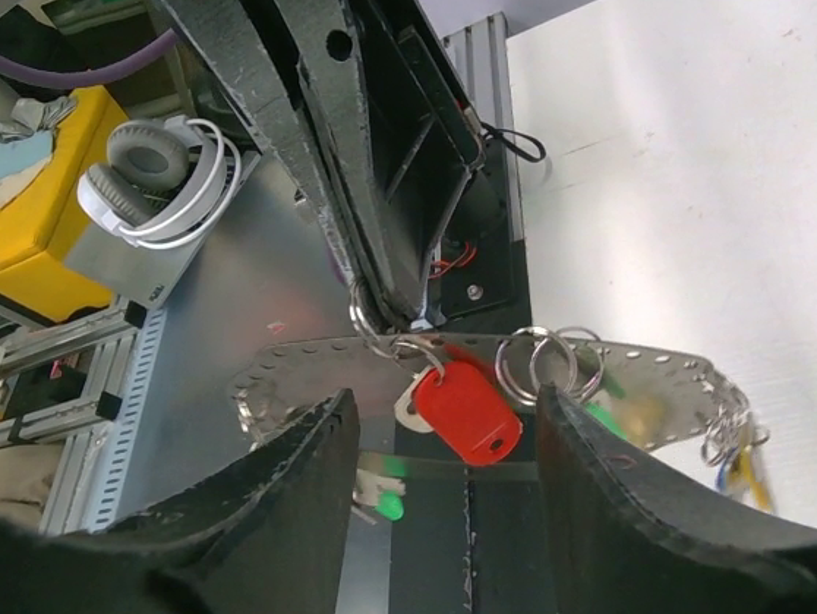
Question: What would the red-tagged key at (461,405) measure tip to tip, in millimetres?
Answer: close to 33 mm

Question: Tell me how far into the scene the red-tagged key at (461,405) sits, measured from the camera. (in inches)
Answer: Around 7.2 in.

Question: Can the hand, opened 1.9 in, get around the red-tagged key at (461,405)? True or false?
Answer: true

